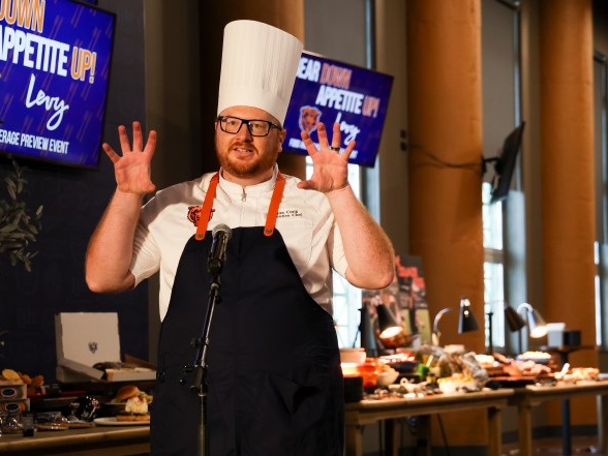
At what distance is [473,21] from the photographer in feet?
29.0

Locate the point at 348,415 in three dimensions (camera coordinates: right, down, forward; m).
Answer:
(0.19, 0.78, 4.76)

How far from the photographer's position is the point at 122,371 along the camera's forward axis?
158 inches

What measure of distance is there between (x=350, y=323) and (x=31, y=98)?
4180mm

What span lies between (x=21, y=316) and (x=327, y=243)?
2218 millimetres

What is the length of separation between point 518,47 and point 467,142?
2.46 meters

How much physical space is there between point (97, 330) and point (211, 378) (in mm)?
1917

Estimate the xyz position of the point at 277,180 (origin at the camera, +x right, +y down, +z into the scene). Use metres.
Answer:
(-0.06, -0.11, 2.55)

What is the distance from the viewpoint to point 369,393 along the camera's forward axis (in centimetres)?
534

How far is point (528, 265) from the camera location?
1071 cm

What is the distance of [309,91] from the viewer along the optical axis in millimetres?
6762

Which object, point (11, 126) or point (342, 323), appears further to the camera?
point (342, 323)

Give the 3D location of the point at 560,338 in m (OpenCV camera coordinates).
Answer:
(2.01, 0.87, 8.89)

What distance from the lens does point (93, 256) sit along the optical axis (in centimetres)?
247

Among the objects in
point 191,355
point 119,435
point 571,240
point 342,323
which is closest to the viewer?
point 191,355

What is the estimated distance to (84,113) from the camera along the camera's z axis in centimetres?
465

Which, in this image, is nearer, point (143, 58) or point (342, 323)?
point (143, 58)

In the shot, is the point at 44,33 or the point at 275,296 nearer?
the point at 275,296

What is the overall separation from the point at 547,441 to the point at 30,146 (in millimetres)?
7507

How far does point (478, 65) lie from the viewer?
29.0 feet

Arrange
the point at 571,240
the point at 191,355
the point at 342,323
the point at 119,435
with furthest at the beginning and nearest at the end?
the point at 571,240, the point at 342,323, the point at 119,435, the point at 191,355

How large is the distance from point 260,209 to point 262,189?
5 centimetres

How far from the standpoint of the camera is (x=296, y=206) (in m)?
2.52
